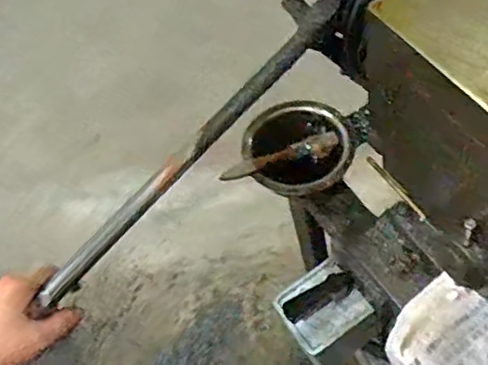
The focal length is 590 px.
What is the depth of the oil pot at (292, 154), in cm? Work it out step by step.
Edge pixels: (219, 179), (362, 134)
Physical size ≈ 18.1 cm
Apparent size = √((362 - 219)² + (179 - 134)²) = 150 px
Depth = focal length · physical size / apparent size = 590 · 18.1 / 150 = 71.2 cm
